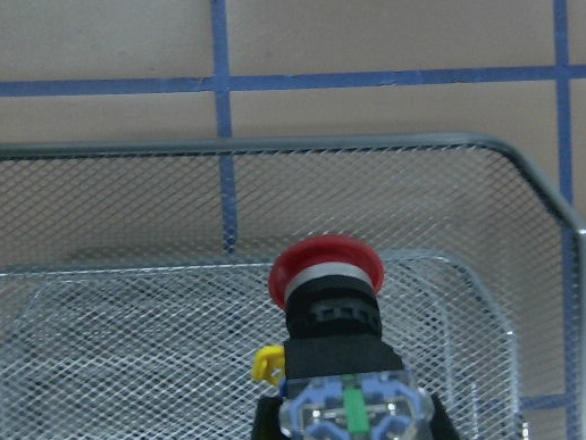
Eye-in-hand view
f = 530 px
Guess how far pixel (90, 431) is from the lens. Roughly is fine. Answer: About 346 mm
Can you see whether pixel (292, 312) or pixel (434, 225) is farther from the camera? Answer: Pixel (434, 225)
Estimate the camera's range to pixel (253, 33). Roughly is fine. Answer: About 365 mm
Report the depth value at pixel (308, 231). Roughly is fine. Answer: About 366 mm
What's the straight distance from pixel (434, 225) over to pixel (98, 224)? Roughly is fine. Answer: About 231 mm
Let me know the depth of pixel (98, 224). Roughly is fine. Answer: About 361 mm
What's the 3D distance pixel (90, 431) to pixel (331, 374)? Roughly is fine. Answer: About 256 mm
